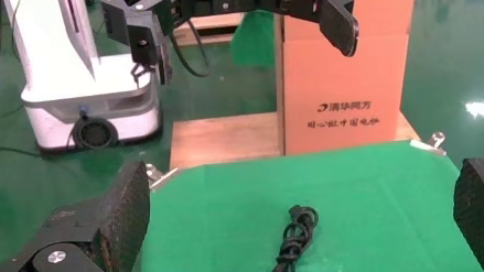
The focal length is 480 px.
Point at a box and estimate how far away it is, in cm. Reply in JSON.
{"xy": [337, 89], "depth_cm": 159.9}
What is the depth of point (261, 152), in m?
2.142
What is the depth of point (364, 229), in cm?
80.5
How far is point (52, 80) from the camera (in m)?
2.144
